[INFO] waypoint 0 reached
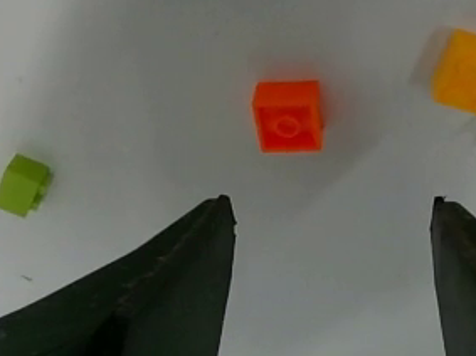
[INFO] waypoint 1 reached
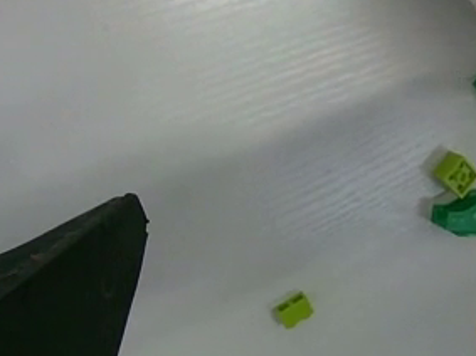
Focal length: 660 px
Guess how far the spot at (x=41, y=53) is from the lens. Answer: 27 cm
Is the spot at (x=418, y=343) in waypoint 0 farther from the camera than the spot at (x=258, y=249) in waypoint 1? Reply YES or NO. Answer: NO
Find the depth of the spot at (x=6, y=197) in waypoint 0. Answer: 20 cm
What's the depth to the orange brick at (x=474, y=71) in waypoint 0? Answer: 14 cm
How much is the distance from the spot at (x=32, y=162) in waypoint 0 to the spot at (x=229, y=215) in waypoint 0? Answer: 7 cm
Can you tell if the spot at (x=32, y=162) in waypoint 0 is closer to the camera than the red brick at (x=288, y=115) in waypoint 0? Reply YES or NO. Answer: NO
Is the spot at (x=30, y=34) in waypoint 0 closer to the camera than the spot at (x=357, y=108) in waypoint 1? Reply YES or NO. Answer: YES
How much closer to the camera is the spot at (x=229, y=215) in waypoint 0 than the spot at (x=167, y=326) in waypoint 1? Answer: 16 cm
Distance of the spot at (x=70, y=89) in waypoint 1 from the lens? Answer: 27 cm
